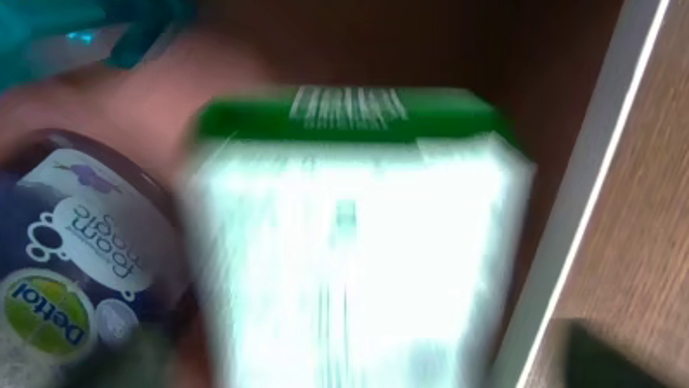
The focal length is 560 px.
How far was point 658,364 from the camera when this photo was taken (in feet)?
0.76

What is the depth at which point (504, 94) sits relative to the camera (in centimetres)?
17.1

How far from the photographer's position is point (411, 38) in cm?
18.5

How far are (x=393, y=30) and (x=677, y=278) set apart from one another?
0.15 metres

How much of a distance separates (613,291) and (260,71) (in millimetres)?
159

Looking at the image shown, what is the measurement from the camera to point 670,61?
187 mm

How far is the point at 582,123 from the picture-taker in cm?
11.1

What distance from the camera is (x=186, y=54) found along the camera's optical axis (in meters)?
0.19

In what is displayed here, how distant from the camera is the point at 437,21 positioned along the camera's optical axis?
0.18 metres

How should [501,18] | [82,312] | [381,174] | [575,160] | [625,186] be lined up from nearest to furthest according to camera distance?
[381,174]
[575,160]
[82,312]
[501,18]
[625,186]

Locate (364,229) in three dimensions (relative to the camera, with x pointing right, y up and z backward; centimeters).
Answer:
(0.3, -0.5, -7.9)

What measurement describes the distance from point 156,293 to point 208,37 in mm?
84

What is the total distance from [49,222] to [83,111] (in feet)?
0.21

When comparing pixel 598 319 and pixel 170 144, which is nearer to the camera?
pixel 170 144

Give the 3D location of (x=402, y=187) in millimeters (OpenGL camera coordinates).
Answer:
(8, 1, -77)

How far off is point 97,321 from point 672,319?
209mm

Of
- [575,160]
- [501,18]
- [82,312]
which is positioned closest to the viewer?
[575,160]

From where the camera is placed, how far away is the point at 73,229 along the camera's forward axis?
0.15 m

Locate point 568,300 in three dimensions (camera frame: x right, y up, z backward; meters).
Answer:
(0.088, -0.042, -0.221)

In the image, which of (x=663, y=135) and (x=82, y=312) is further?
(x=663, y=135)

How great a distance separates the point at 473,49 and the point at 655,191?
0.09 meters

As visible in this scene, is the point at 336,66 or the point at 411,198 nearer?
the point at 411,198

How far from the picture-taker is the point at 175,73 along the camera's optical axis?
19.0 cm
